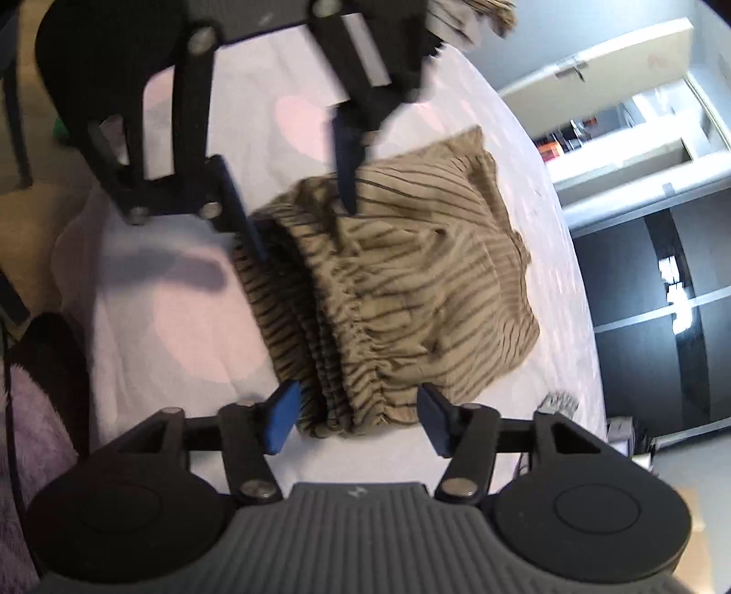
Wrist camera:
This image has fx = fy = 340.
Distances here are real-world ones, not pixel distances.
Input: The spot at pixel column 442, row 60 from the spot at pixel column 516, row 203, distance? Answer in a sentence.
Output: Going straight from the spot at pixel column 442, row 60 to the spot at pixel column 516, row 203 covers 0.378 m.
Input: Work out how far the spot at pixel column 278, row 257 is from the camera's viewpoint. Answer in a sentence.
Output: The spot at pixel column 278, row 257 appears at a camera distance of 0.181 m.
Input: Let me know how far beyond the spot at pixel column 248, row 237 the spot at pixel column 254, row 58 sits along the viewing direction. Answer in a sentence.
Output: The front-to-back separation from the spot at pixel column 248, row 237 back to the spot at pixel column 254, row 58 is 0.065 m.
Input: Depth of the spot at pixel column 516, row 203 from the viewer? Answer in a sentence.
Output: The photo places the spot at pixel column 516, row 203 at a depth of 0.656 m.
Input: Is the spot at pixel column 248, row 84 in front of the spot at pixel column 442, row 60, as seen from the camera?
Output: Yes.
